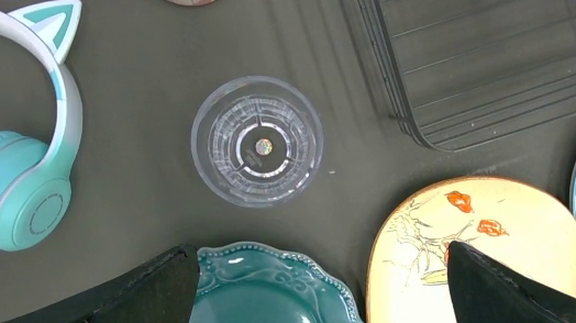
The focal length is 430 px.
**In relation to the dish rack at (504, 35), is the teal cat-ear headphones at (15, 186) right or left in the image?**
left

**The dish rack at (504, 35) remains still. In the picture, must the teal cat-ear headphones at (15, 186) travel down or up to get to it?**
up

